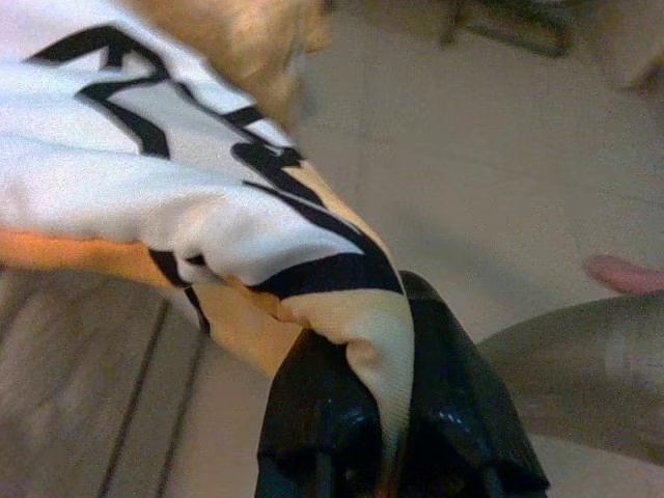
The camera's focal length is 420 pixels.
At what distance from the camera does the spot at pixel (x=46, y=192) appear in cm? Use a full sentence. The spot at pixel (x=46, y=192) is at a depth of 7.6 centimeters.
Along the viewing direction, how far away is the spot at pixel (x=197, y=141) in cm? Use a full sentence. The spot at pixel (x=197, y=141) lies at roughly 9.6 centimeters from the camera.
Is the spot at pixel (x=198, y=256) more than 10 centimeters from where the picture was taken? Write 1 for yes and 0 for no. 0
If you measured from the camera, would the spot at pixel (x=120, y=147) or the spot at pixel (x=426, y=390) be closer? Use a full sentence. Looking at the spot at pixel (x=120, y=147) and the spot at pixel (x=426, y=390), the camera sits closer to the spot at pixel (x=426, y=390).
distance camera the spot at pixel (x=157, y=202)
Report lengths in cm. Use a full sentence. From the lens, the spot at pixel (x=157, y=202) is about 6.9 centimeters away.
Compute the depth of the spot at pixel (x=278, y=296) in camera coordinates. Report lengths in cm. Tell me briefly. The depth of the spot at pixel (x=278, y=296) is 6.6 centimeters.
